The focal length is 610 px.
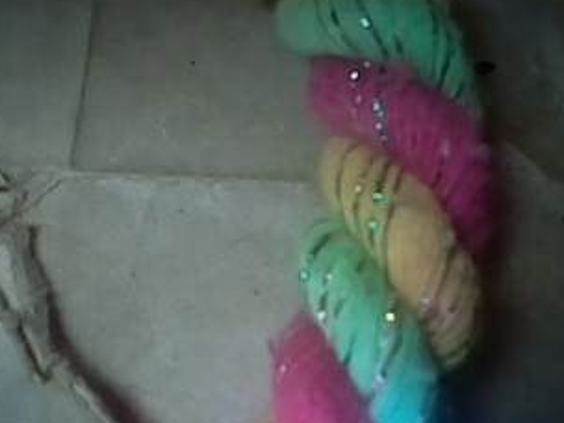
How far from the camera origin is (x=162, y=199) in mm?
76

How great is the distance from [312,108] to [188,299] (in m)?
0.028

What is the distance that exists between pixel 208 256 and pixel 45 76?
34 mm

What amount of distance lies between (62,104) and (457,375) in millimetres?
60

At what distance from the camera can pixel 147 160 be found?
3.06 inches

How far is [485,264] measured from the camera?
71 millimetres

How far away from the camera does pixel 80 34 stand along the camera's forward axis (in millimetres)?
85

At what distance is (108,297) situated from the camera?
7.2cm

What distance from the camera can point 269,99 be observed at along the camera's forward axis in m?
0.079

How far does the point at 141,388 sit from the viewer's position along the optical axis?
2.69 inches

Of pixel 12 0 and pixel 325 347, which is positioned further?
pixel 12 0

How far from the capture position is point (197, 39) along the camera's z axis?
8.3cm

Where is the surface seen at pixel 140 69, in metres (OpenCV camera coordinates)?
(-0.018, -0.018, 0.082)

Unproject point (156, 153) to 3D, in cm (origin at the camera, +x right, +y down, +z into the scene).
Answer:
(-1.6, -0.7, 7.8)

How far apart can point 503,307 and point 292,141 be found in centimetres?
3.2

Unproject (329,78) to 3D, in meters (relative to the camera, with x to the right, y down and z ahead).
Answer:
(0.006, -0.016, 0.077)

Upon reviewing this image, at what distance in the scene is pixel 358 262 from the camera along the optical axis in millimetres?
68

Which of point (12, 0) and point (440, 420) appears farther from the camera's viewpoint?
point (12, 0)

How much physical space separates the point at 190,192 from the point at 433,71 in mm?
32

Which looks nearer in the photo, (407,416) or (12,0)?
(407,416)

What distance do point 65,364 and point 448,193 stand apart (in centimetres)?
4.8
